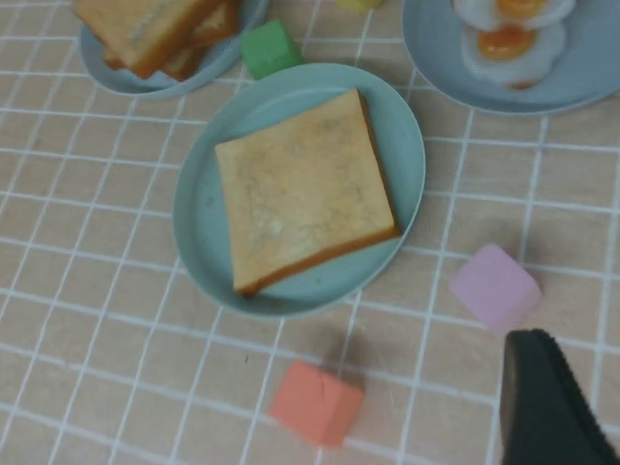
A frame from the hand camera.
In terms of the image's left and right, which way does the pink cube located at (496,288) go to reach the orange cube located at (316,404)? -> Left.
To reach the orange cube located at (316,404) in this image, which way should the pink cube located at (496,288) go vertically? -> Down.
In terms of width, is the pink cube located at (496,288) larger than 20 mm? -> Yes.
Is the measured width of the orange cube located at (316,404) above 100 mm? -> No.
